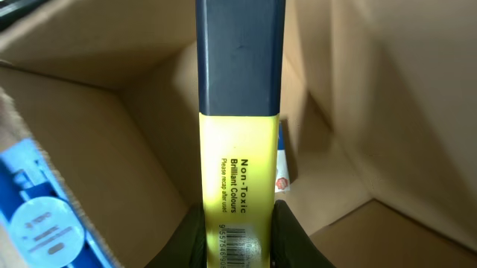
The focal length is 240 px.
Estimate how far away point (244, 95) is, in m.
0.06
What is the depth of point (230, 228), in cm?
7.0
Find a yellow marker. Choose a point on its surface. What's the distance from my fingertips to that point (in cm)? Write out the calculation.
Where the fingertips would meet: pixel (235, 221), depth ≈ 9.5 cm
Yellow marker: pixel (239, 24), depth ≈ 5.7 cm
Ahead = object depth − fingertip depth = 5.7 − 9.5 = -3.8 cm
Right of the fingertips ≈ 0.1 cm
Down from the fingertips ≈ -6.1 cm
Distance = √(ahead² + right² + down²) = √((-3.8)² + 0.1² + (-6.1)²) = 7.2 cm
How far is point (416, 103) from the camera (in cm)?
9.6
